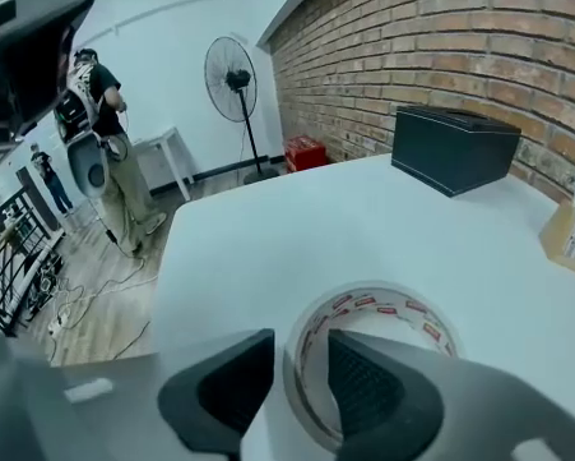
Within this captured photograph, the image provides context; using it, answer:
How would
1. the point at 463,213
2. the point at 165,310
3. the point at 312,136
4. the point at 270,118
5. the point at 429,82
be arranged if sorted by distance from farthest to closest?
1. the point at 270,118
2. the point at 312,136
3. the point at 429,82
4. the point at 463,213
5. the point at 165,310

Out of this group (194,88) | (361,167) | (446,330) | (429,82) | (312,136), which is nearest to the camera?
(446,330)

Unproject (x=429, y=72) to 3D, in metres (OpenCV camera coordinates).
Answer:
(0.444, -0.513, 0.425)

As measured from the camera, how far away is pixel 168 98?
6.221 feet

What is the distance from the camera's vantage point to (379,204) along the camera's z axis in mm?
215

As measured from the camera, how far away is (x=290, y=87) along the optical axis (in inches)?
65.66

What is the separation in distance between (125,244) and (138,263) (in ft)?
0.707

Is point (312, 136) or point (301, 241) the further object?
point (312, 136)

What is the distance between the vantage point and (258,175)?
7.760ft

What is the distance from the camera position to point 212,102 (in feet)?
6.821

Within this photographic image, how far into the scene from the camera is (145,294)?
1183 mm

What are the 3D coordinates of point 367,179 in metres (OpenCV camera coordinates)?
(0.118, -0.076, 0.266)

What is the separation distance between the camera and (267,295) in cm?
15.0

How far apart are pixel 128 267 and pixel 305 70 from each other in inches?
85.28

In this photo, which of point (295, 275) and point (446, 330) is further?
point (295, 275)

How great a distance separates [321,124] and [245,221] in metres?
1.363

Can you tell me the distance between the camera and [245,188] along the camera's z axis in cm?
29.5

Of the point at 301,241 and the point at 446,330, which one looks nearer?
the point at 446,330

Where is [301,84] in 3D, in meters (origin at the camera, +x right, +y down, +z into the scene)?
(0.104, -1.222, 1.401)

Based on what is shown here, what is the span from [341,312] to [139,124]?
2.982 m

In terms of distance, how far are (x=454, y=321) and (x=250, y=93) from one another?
2757mm

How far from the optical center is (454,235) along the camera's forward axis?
0.159 meters

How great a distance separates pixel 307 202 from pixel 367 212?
0.075m
